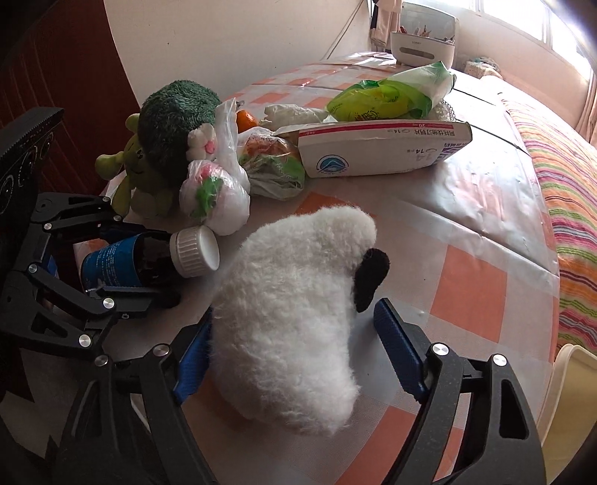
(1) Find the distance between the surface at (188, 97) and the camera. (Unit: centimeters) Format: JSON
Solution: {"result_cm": 12}
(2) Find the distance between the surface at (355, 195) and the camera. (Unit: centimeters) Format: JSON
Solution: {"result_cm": 17}
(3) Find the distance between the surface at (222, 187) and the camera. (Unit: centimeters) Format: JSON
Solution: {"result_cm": 12}
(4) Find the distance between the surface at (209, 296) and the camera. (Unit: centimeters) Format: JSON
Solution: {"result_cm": 14}
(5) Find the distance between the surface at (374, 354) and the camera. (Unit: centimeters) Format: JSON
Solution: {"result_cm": 11}
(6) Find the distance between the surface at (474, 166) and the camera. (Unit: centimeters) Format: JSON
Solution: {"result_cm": 19}
